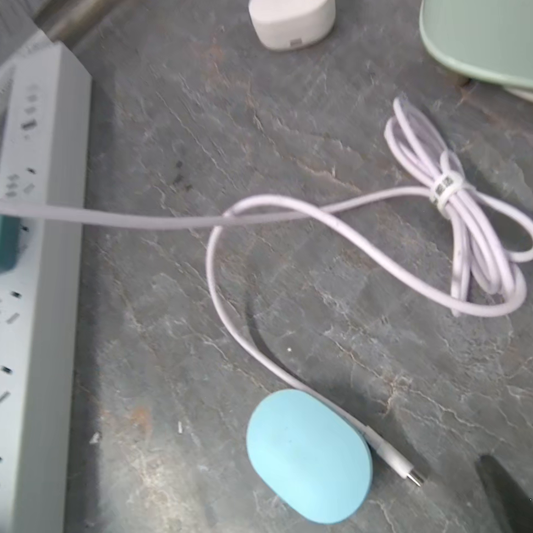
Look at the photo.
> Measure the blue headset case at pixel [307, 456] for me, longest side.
About 0.055 m, I think.
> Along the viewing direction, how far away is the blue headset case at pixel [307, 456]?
0.149 m.
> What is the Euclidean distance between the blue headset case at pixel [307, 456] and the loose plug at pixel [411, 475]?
They're about 0.053 m apart.
